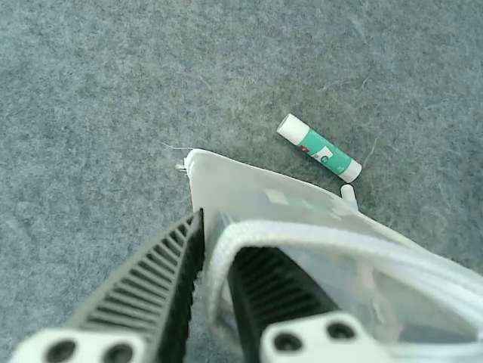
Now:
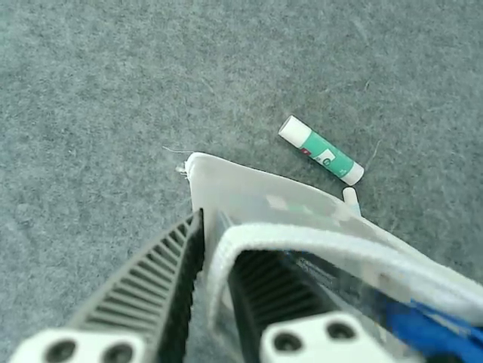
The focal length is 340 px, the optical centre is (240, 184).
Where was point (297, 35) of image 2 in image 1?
[295, 33]
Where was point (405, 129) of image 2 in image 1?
[403, 126]
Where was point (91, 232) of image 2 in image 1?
[91, 229]
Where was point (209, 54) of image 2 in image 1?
[207, 52]
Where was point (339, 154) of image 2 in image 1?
[337, 152]
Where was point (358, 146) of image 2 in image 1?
[355, 143]
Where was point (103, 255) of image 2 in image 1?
[103, 251]
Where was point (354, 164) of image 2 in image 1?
[352, 161]
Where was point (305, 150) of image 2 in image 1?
[303, 148]
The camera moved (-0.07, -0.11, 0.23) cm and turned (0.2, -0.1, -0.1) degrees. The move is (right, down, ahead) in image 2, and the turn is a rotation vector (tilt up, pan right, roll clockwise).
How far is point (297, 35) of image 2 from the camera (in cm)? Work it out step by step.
Same point in image 1: (295, 33)
Lens distortion: small
Corrected for the turn = (295, 33) rotated by (-0.2, 0.1, 0.1) degrees = (296, 34)
Disparity in x = 296 - 297 = -1 px, too small to triangulate
Estimated depth: about 28.5 cm
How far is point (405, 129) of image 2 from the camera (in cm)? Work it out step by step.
Same point in image 1: (403, 126)
Lens distortion: small
Corrected for the turn = (403, 126) rotated by (-0.2, 0.1, 0.1) degrees = (404, 127)
Disparity in y = 127 - 129 = -2 px, too small to triangulate
Estimated depth: about 29.9 cm
